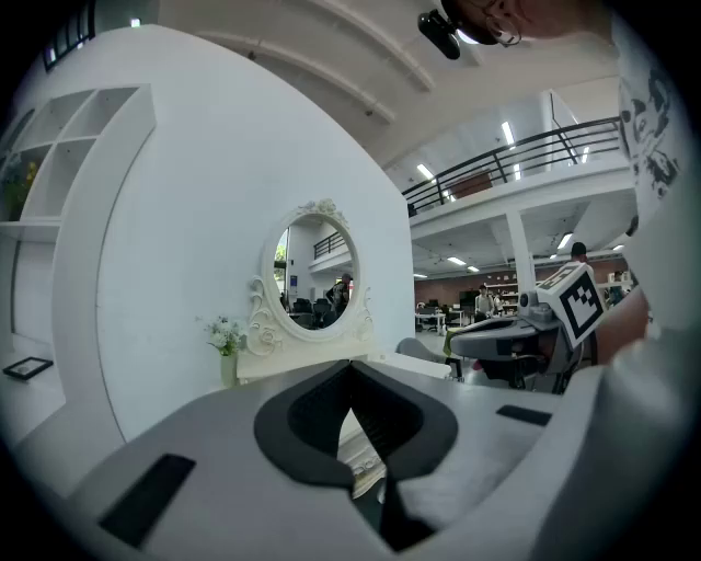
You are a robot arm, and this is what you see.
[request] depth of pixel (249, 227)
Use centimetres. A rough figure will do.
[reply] 63 cm
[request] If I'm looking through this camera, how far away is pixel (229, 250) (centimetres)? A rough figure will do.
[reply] 58 cm
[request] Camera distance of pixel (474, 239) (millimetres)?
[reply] 3274 mm
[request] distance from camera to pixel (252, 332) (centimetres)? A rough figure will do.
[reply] 57 cm
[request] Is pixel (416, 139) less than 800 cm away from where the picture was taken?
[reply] yes
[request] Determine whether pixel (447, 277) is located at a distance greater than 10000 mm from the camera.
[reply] no
